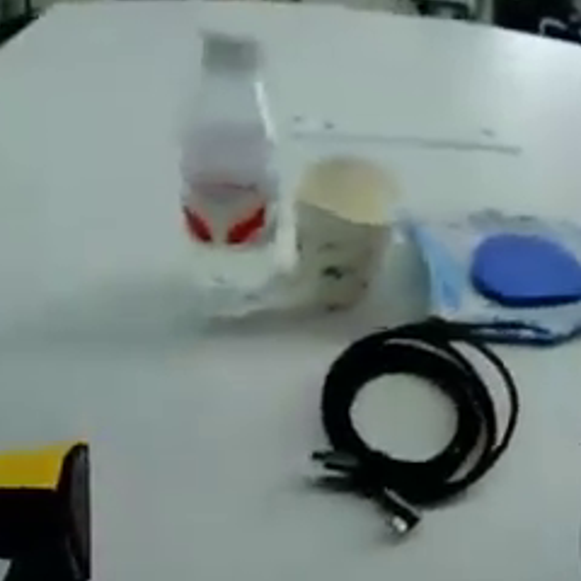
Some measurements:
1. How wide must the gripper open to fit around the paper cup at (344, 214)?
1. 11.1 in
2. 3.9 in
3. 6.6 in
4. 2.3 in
4.
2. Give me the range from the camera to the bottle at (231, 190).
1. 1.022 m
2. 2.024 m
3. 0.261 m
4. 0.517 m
3.
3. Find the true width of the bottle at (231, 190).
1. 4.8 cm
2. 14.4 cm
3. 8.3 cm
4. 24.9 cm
1.
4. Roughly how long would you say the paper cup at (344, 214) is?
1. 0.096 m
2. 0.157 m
1.
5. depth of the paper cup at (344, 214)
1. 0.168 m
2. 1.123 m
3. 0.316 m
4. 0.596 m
3.
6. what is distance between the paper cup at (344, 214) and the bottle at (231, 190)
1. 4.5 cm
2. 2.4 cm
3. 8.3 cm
3.
